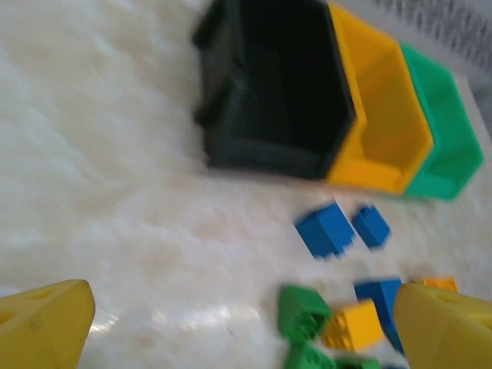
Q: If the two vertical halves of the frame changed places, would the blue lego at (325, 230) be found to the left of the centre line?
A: yes
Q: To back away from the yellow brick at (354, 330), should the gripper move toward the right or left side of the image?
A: left
